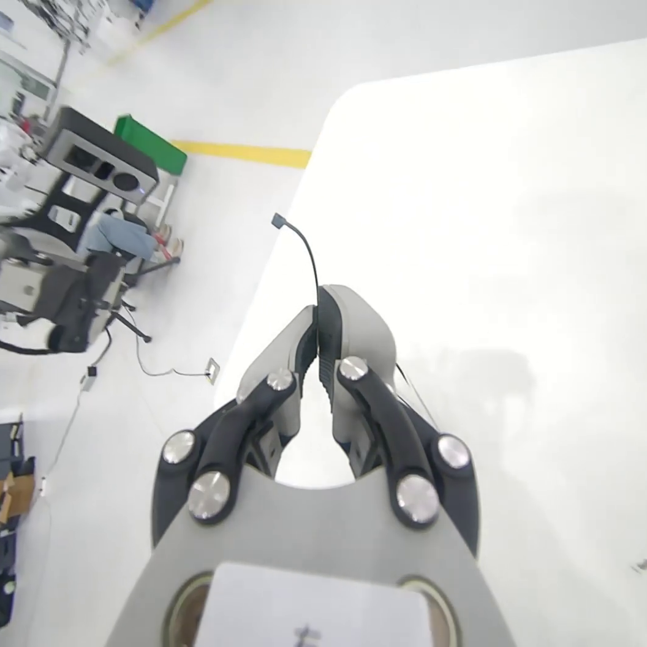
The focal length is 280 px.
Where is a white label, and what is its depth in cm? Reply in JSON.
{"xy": [255, 605], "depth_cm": 4.3}
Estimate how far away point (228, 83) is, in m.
2.129
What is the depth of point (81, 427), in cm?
274.5
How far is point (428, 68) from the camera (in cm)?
113.0
